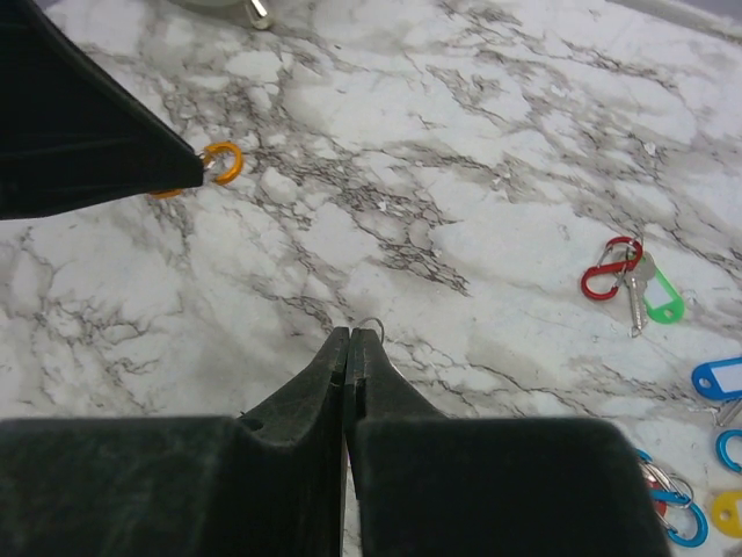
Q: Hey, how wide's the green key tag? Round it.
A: 3 cm
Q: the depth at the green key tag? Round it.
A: 28 cm
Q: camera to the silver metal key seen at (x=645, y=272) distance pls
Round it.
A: 29 cm
